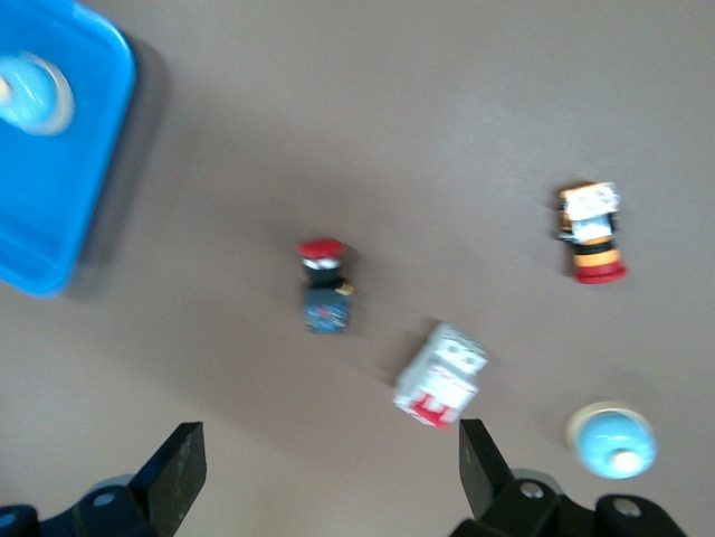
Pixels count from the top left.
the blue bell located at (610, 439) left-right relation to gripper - right
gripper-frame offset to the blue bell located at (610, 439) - 224 mm to the right, then 105 mm down, then 185 mm forward
